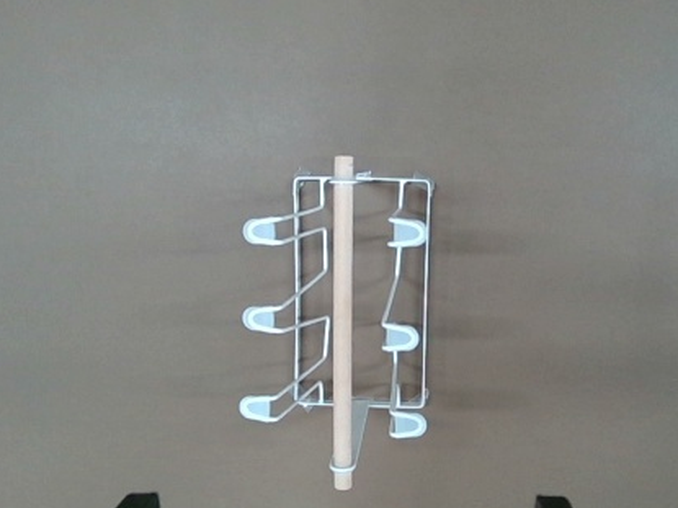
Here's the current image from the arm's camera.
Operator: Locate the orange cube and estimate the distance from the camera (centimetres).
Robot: orange cube not found
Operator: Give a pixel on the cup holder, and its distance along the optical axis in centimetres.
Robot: (337, 322), 45.9 cm
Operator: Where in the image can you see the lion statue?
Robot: not visible
